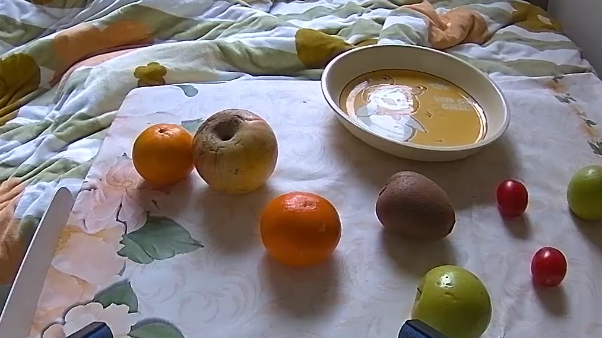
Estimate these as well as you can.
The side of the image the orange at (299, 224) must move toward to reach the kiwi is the right.
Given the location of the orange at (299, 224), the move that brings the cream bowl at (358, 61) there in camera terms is 86mm to the left, 183mm down and 164mm back.
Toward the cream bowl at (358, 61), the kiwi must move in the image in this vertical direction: up.
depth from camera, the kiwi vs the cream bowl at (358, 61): closer
